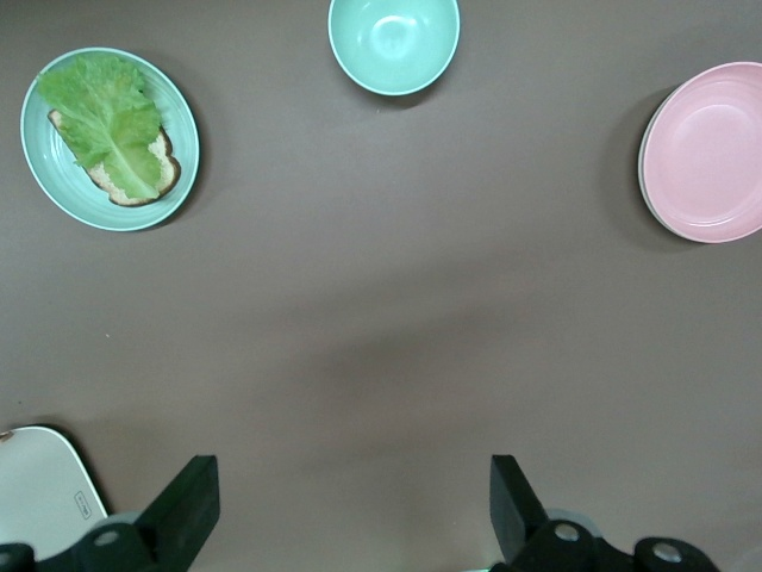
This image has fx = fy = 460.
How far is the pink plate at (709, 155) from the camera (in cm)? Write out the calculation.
Actual size ~ 19.0 cm
Opposite edges: (700, 73), (700, 241)
Apparent size = 241 - 73 = 168 px
Depth = focal length * actual size / apparent size = 460 * 19.0 / 168 = 52.0 cm
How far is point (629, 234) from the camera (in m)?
0.57
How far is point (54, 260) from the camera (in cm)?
57.2
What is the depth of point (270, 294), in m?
0.58
